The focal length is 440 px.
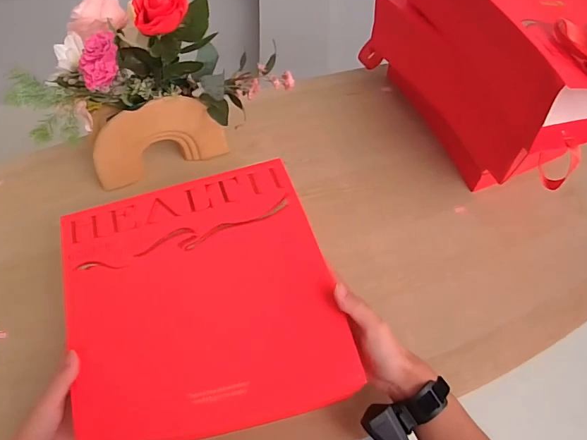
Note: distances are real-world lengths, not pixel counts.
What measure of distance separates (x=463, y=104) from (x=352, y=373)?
0.389 m

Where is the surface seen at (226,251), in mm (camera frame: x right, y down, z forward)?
(-73, 35, 470)

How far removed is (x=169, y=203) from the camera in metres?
0.501

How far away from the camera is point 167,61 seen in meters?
0.485

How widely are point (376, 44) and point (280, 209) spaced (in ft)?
1.247

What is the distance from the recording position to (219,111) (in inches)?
22.20

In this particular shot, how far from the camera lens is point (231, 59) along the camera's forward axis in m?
1.401

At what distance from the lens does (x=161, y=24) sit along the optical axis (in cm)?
36.4

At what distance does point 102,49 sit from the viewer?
1.391 ft

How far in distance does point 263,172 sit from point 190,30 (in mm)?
193

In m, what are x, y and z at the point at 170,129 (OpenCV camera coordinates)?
(-0.173, -0.132, 0.598)

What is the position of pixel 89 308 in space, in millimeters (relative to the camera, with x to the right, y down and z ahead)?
(-215, 98, 422)

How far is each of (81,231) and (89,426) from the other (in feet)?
0.769

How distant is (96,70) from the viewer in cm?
43.2

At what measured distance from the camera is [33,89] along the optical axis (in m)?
0.456

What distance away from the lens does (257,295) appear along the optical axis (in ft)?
1.456
